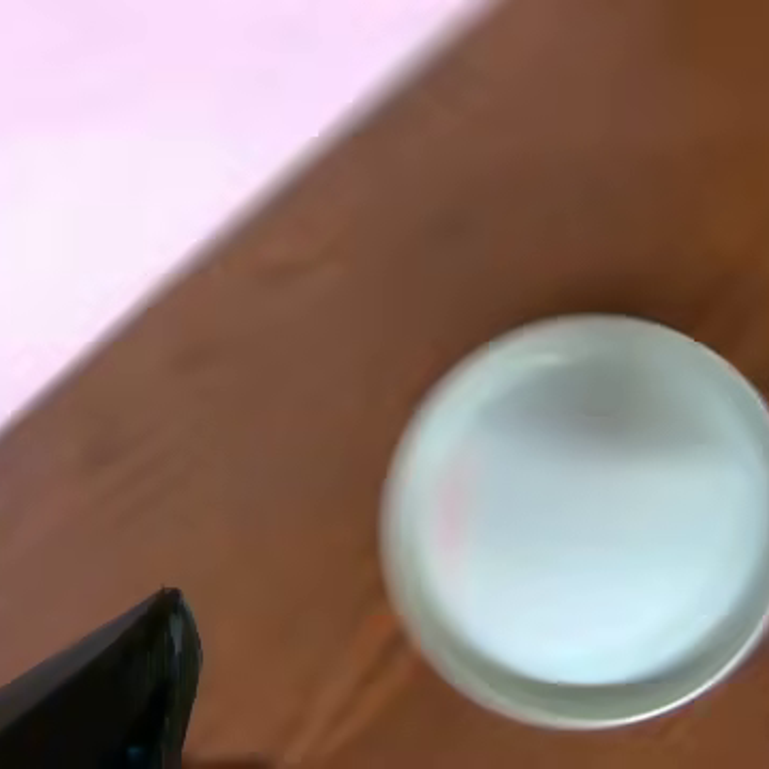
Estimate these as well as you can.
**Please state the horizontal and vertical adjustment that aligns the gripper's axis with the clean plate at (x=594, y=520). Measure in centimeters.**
Right 5.0cm / down 12.0cm

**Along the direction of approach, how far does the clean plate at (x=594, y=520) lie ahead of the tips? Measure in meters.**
Approx. 0.194m

